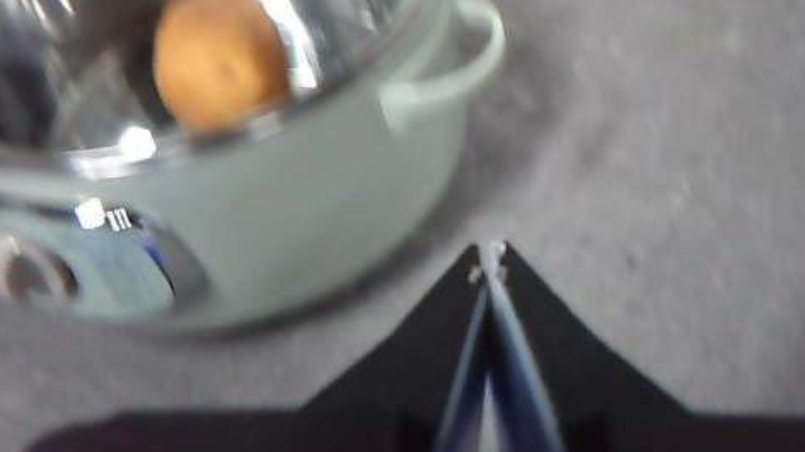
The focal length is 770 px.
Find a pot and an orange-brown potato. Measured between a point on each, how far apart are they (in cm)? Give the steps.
Pot: pixel (290, 188), depth ≈ 30.3 cm
Orange-brown potato: pixel (222, 55), depth ≈ 36.4 cm
Offset in the image plane ≈ 7.5 cm
Depth offset = 36.4 - 30.3 = 6.1 cm
Distance = sqrt(offset in the image plane^2 + depth offset^2) = sqrt(7.5^2 + 6.1^2) = 9.7 cm
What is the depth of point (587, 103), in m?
0.466
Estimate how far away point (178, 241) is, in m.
0.297
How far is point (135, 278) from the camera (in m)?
0.302
